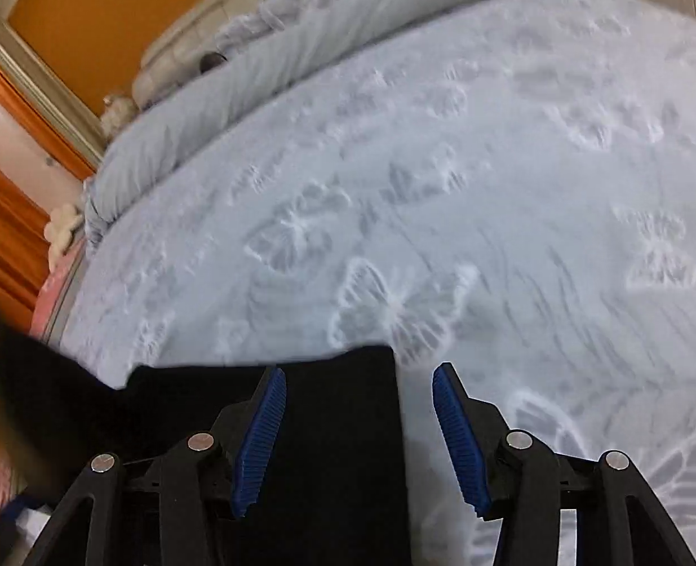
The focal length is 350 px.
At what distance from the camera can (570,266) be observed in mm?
194

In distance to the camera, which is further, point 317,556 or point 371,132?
point 371,132

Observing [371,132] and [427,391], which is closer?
[427,391]

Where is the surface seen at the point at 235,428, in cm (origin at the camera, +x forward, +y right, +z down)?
(8.3, -3.0, 3.8)

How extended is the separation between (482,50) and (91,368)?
0.867 m

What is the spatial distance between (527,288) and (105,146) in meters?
2.538

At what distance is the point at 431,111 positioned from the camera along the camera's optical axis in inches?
14.75

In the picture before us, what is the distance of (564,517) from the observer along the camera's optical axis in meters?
0.120

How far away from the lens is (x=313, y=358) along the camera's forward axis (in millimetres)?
261

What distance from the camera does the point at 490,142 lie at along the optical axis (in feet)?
0.961

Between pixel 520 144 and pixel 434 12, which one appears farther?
pixel 434 12

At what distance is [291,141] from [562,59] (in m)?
0.427

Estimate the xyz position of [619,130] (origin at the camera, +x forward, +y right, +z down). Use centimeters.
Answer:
(21.8, 24.0, -13.7)

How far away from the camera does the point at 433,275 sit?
249 mm

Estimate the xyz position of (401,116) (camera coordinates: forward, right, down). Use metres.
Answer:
(0.401, 0.066, -0.209)

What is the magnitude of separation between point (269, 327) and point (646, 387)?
29.3 cm

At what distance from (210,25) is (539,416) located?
1939 millimetres

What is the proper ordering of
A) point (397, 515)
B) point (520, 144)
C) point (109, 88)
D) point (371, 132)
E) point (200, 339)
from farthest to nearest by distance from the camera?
1. point (109, 88)
2. point (371, 132)
3. point (200, 339)
4. point (520, 144)
5. point (397, 515)

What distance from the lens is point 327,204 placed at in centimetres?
37.0

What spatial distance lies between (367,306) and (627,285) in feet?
0.613

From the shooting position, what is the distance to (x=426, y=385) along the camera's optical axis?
0.206 meters

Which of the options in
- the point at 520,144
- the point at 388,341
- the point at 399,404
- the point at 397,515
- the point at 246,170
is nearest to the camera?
the point at 397,515

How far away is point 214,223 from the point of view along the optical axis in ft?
1.676
